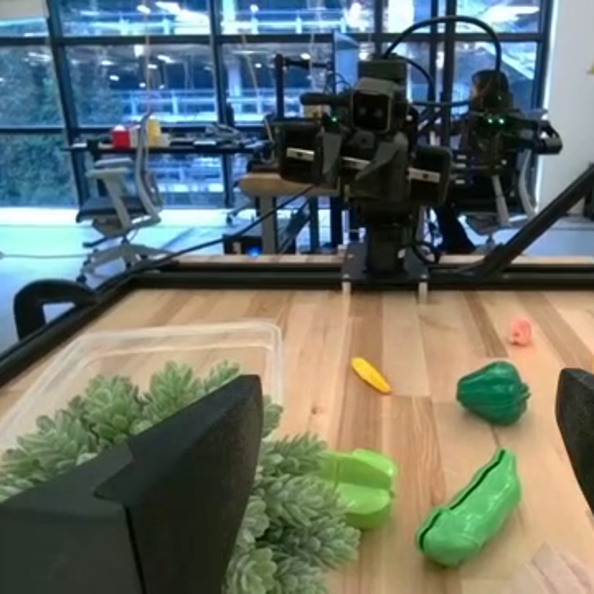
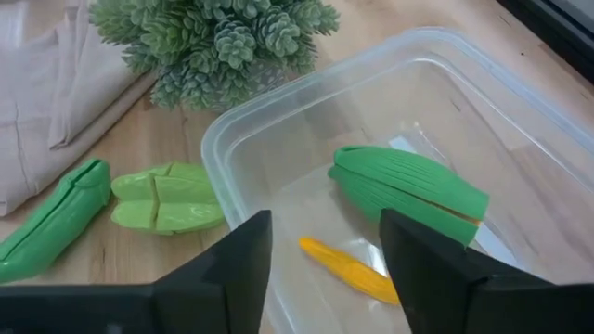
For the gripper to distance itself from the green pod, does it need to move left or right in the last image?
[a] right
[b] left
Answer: a
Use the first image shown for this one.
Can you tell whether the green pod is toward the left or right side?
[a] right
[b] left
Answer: a
